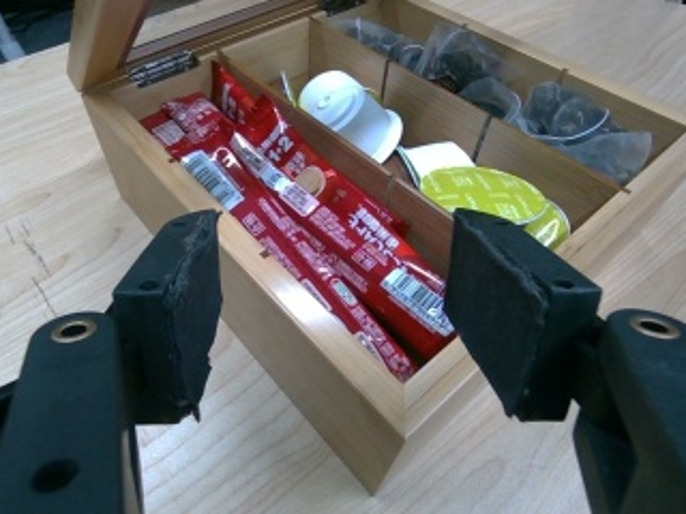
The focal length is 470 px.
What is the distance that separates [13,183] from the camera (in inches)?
11.29

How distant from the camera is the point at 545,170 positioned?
0.229m

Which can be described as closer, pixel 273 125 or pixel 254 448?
pixel 254 448

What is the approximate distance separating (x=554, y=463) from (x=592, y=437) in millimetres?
157

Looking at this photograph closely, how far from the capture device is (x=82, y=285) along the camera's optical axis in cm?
24.1

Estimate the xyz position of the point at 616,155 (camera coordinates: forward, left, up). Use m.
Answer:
(0.241, -0.135, 0.051)

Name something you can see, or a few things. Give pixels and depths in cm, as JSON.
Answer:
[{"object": "yellow-topped pod", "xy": [481, 193], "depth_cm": 20.5}, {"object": "white pod", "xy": [348, 101], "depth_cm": 23.6}]

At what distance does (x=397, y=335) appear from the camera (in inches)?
7.53

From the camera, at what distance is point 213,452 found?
195 mm

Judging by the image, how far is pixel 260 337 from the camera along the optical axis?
197 mm

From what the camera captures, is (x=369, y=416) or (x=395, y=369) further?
(x=395, y=369)

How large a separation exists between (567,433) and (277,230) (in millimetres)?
157

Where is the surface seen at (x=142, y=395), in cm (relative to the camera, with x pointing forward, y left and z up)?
(7.6, 3.4, -2.4)

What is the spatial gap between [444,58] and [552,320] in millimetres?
238

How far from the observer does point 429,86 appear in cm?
25.7

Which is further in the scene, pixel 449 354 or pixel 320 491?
pixel 320 491

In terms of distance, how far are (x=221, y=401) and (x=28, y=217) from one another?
0.174 meters

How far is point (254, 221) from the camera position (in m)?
0.193
